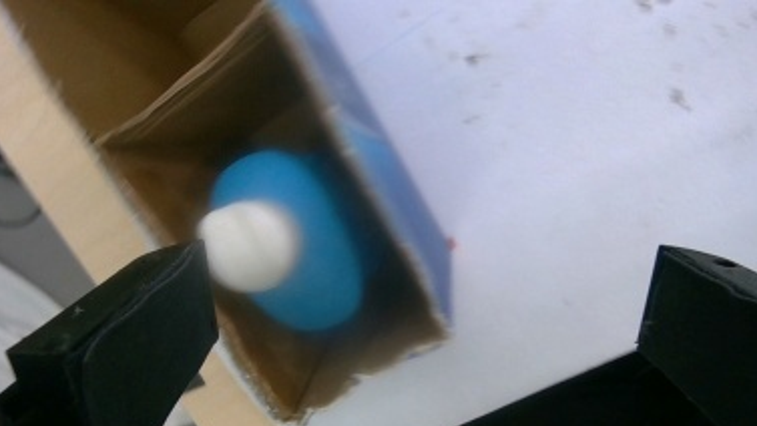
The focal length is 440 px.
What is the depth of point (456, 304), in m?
0.353
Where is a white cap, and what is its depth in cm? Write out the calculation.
Pixel: (247, 246)
Endpoints: (238, 201), (265, 288)
Size in the image = sqrt((265 - 238)^2 + (288 - 201)^2) = 91 px
True size ≈ 3.2 cm
Distance from the camera = focal length * true size / size in the image = 440 * 3.2 / 91 = 15.5 cm
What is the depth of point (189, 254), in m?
0.085
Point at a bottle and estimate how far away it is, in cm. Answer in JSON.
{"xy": [310, 252], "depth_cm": 16.9}
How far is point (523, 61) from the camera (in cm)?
30.6
